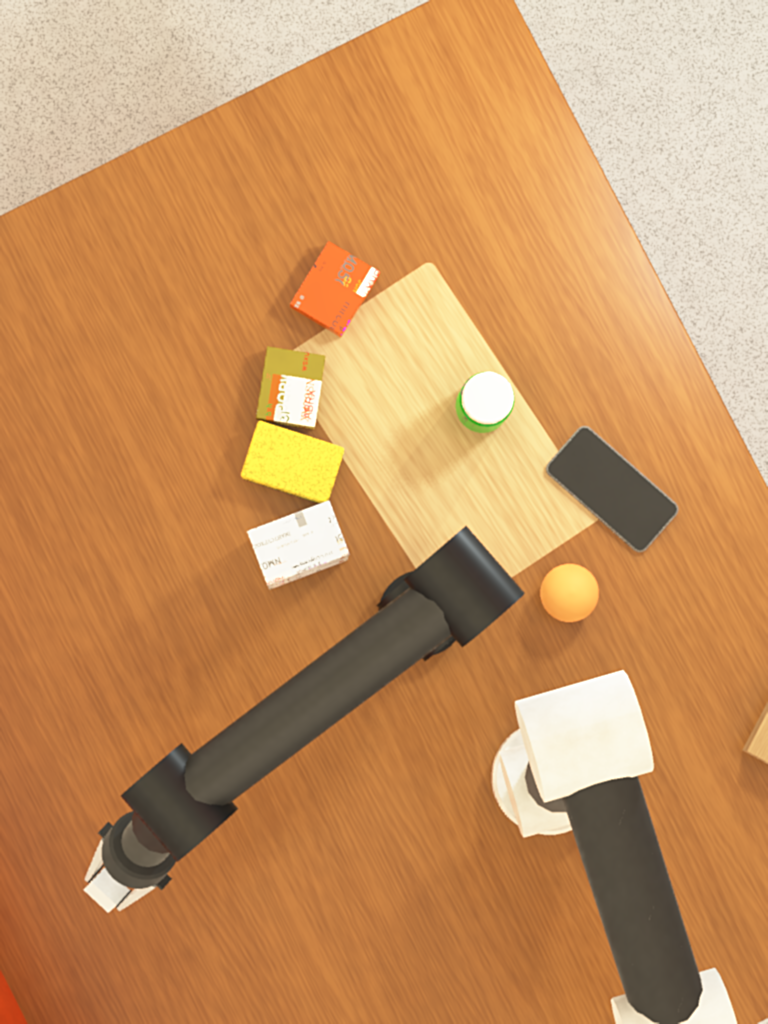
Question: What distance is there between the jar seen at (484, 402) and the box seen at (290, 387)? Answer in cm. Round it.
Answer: 23cm

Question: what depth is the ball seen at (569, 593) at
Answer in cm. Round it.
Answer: 317cm

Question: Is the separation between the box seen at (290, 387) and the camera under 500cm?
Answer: yes

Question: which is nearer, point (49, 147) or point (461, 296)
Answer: point (461, 296)

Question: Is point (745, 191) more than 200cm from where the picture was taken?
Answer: yes

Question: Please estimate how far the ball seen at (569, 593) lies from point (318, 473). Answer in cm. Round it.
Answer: 32cm

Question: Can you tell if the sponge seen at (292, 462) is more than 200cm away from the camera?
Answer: yes

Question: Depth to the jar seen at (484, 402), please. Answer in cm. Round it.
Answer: 314cm

